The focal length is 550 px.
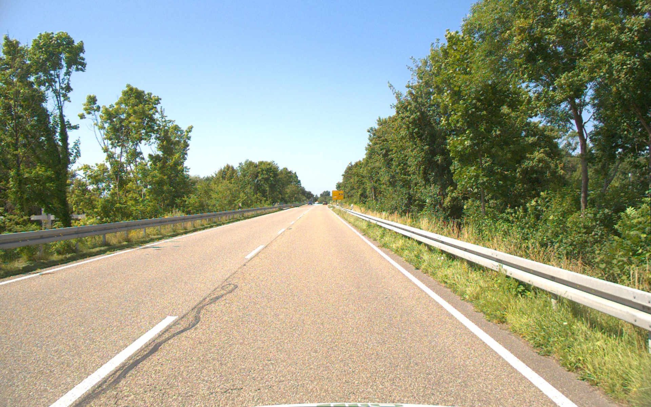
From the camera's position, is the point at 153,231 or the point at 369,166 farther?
the point at 369,166

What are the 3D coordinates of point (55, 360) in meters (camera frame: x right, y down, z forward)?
(-2.68, 1.49, 5.33)

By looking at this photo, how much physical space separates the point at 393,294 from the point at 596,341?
427cm

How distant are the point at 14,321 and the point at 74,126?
29.6 metres

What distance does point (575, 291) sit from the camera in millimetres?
6084

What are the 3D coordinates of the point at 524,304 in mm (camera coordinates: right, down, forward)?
(2239, 1147, 6333)

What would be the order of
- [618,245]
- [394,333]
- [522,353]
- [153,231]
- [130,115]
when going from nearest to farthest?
[522,353] → [394,333] → [618,245] → [153,231] → [130,115]

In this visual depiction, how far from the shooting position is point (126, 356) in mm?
5423

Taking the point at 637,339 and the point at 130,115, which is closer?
the point at 637,339

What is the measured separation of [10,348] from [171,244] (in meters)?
13.7

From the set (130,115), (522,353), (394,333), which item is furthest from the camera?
(130,115)

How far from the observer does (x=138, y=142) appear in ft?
154

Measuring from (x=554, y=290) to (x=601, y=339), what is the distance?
0.84 meters

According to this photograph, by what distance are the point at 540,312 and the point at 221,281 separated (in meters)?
6.32

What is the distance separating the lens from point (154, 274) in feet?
37.3

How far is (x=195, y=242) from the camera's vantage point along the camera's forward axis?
20102mm

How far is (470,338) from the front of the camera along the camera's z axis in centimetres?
625

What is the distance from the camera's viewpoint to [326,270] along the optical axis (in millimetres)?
12167

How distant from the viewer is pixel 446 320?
718 centimetres

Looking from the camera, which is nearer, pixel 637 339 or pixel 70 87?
pixel 637 339

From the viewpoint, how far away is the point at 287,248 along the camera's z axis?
58.7 feet

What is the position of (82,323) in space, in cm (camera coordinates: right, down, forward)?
(-312, 147, 689)

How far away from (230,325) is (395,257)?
8872mm
